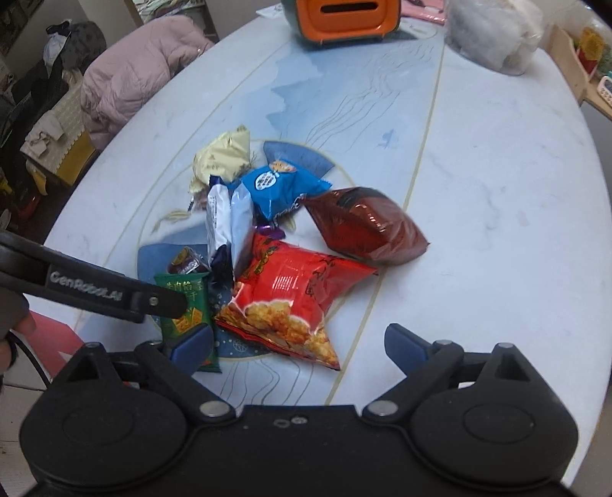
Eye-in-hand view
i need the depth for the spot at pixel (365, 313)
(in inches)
9.1
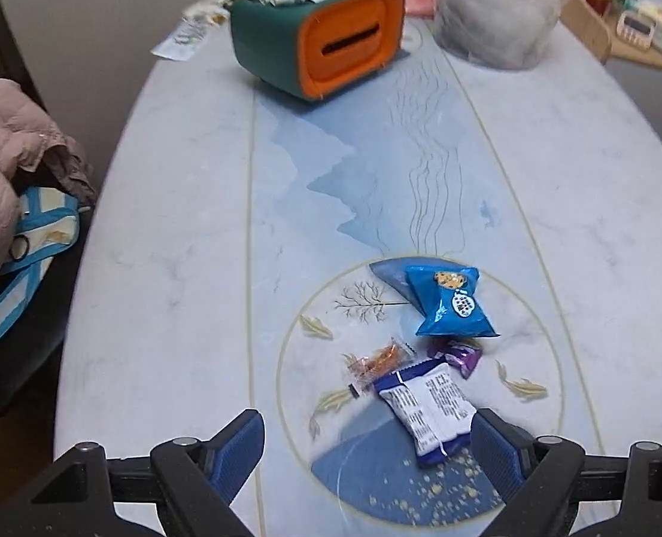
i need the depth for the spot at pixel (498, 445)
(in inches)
4.1
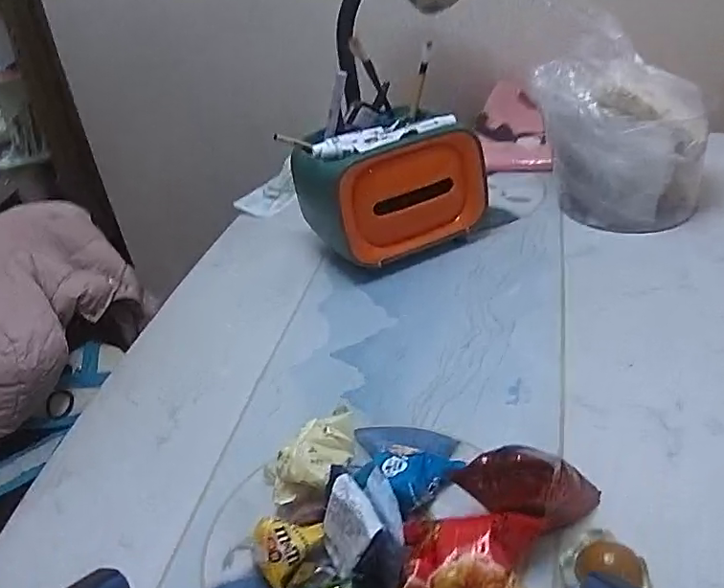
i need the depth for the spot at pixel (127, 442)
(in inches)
26.0
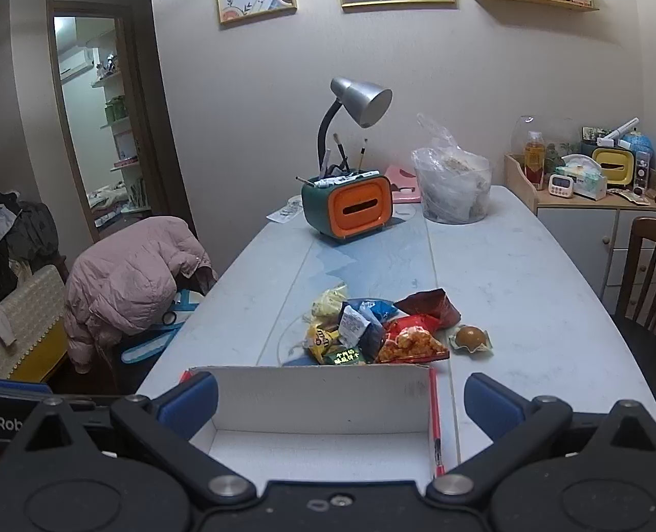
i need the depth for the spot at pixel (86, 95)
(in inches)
111.3
